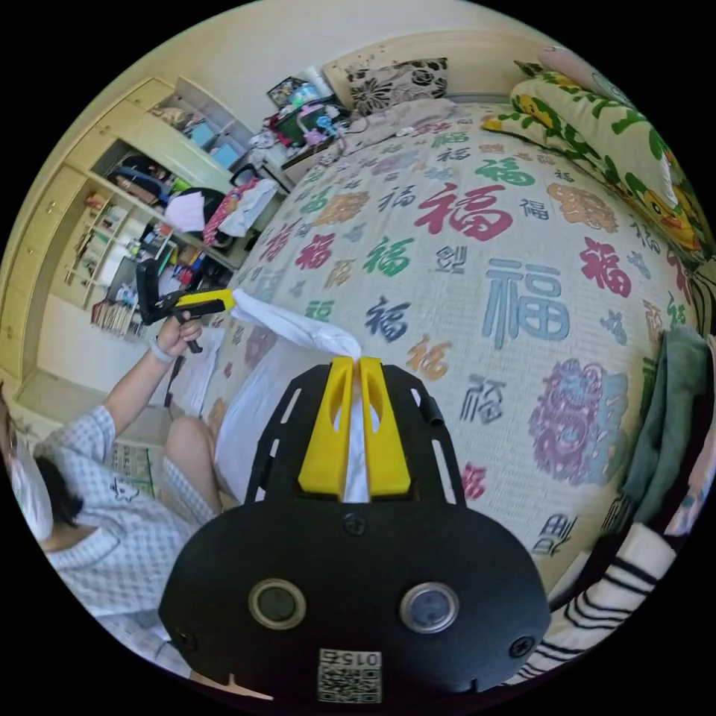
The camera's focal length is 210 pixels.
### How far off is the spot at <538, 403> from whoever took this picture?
21.2 cm

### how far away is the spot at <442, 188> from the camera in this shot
38.6 cm

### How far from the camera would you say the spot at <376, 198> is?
48.7 cm

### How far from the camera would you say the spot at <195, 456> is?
51.2 cm

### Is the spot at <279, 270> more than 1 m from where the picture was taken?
no

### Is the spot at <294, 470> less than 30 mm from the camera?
no

